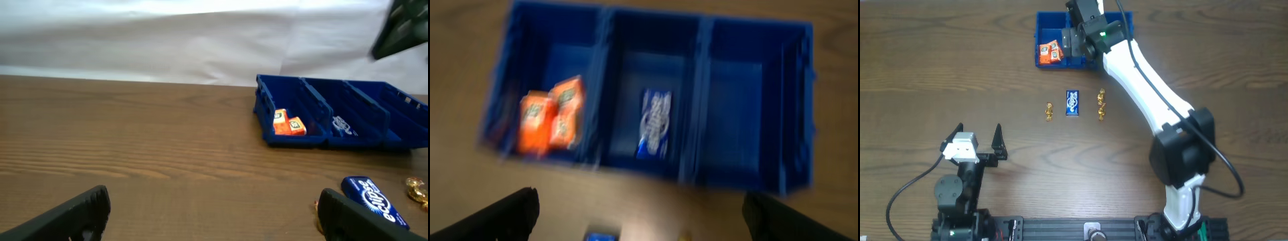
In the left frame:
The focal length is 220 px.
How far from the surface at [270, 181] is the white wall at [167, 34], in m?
0.423m
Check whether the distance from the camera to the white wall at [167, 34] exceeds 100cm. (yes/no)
no
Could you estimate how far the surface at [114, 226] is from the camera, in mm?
254mm
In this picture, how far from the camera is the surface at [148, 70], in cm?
59.1cm
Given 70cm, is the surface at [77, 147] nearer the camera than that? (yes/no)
yes
